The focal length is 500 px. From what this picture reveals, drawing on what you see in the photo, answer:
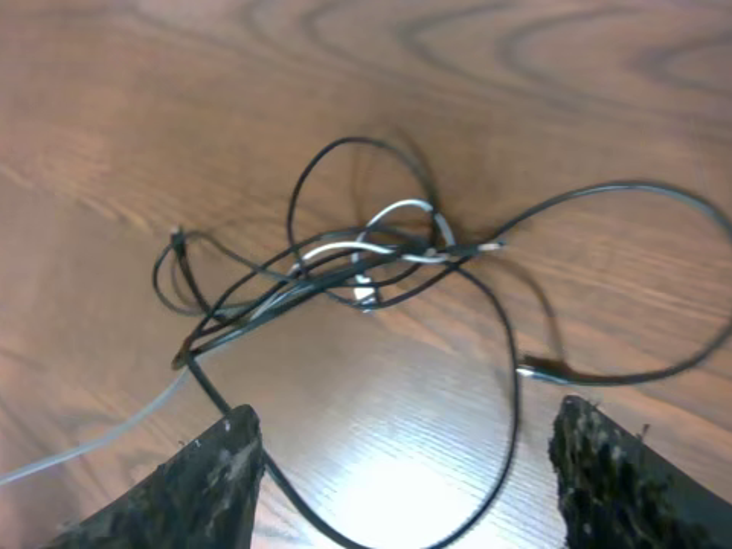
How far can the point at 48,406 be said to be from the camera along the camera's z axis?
54.9cm

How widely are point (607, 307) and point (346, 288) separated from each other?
201 mm

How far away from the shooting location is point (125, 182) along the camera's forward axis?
55.8cm

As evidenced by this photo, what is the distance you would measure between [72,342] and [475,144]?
46.9cm

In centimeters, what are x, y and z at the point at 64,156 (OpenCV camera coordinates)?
(-36.2, -14.3, 61.2)

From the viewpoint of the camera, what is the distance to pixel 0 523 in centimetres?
54.9

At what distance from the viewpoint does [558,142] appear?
0.362 metres

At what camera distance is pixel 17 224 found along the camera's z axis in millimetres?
628

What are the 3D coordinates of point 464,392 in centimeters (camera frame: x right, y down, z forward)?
(7.3, 8.7, 36.1)

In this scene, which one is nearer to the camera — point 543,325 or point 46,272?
point 543,325

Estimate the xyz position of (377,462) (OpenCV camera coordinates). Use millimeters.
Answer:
(9, 145, 381)

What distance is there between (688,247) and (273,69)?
398 mm

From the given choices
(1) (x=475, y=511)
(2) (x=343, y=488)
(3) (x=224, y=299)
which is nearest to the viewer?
(1) (x=475, y=511)

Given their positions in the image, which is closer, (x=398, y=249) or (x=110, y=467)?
(x=398, y=249)

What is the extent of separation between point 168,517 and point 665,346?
332mm

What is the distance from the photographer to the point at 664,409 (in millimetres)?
305

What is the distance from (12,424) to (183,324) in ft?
0.857

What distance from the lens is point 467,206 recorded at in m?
0.384

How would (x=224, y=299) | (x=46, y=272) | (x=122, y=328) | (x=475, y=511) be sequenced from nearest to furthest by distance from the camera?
(x=475, y=511) < (x=224, y=299) < (x=122, y=328) < (x=46, y=272)

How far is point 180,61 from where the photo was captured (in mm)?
553

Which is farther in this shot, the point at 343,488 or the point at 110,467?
the point at 110,467

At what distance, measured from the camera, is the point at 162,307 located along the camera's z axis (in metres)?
0.502

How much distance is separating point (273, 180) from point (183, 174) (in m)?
0.115
